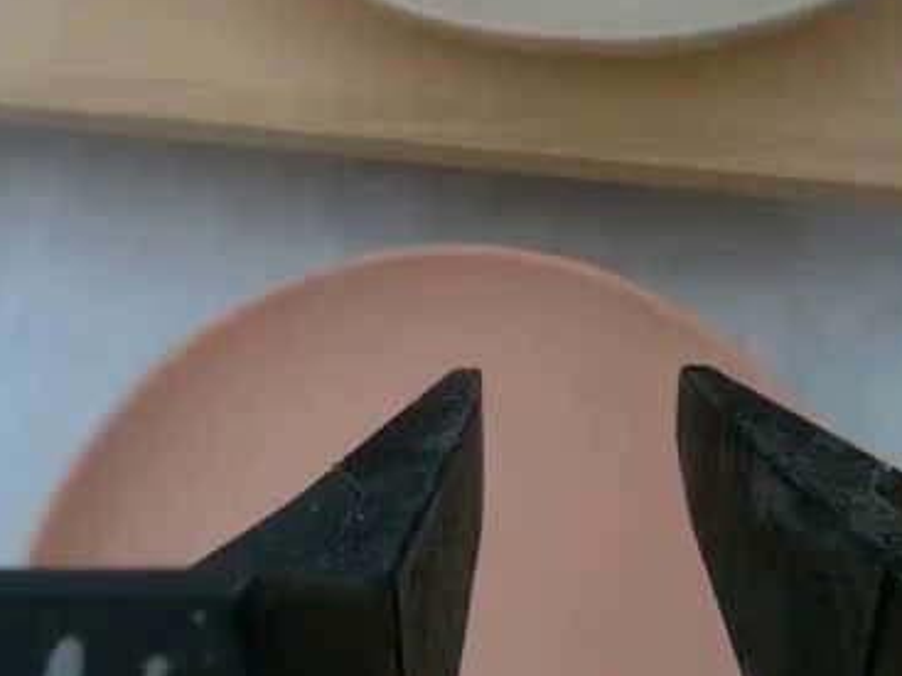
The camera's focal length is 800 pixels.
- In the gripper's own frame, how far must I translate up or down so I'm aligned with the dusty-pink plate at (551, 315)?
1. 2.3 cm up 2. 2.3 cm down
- 2. 2.3 cm down
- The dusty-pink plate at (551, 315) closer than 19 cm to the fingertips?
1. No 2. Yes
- 2. Yes
